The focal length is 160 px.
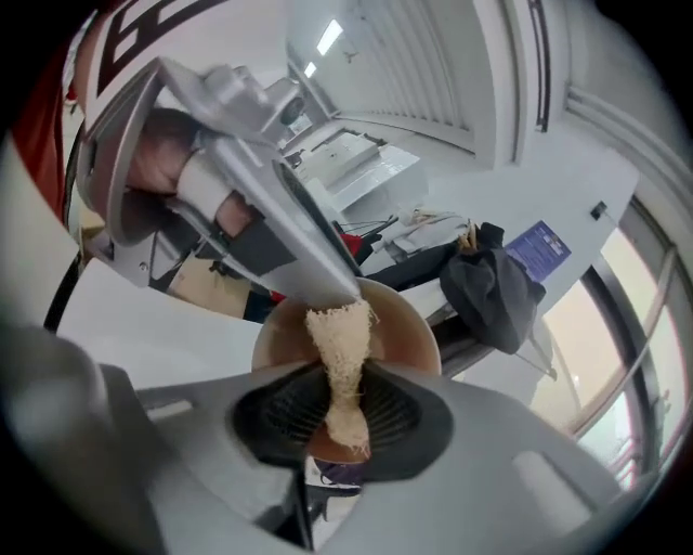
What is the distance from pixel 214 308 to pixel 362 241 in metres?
0.931

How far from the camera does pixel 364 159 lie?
47.46 inches

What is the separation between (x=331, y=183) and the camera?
51.52 inches

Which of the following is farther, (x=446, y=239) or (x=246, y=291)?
(x=246, y=291)

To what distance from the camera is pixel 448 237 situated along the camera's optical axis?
0.665m

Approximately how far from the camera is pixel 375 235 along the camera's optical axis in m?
0.987

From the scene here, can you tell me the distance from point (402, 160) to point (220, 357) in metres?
1.381

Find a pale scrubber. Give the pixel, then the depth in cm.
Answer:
(341, 331), 8.9 cm

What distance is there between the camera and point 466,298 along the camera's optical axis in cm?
41.8

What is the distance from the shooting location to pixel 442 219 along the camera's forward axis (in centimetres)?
72.1

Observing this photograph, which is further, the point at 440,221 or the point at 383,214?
the point at 383,214

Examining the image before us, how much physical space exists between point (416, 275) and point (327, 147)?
178.1 centimetres

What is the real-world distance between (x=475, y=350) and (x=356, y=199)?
1039mm

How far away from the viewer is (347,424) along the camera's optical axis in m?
0.093

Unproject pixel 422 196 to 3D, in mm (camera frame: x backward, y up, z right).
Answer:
(-1145, 631, 590)

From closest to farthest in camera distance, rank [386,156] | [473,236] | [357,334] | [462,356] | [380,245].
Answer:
1. [357,334]
2. [462,356]
3. [473,236]
4. [380,245]
5. [386,156]

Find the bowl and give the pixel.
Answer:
(403, 326)

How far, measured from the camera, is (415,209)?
789 mm

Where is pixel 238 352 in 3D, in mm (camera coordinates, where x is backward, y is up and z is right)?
(-294, -165, -237)
